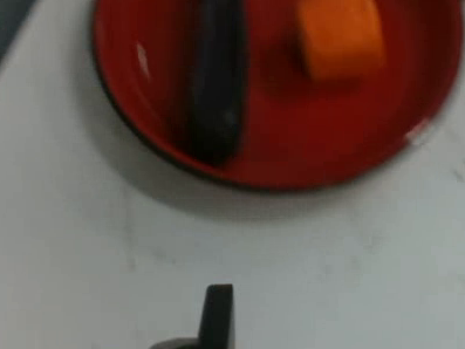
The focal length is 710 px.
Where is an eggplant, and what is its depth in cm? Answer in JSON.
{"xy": [220, 66], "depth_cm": 44.7}
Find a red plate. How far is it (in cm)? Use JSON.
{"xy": [314, 136], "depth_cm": 46.2}
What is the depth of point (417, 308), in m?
0.425
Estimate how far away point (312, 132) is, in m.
0.463
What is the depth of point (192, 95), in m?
0.440
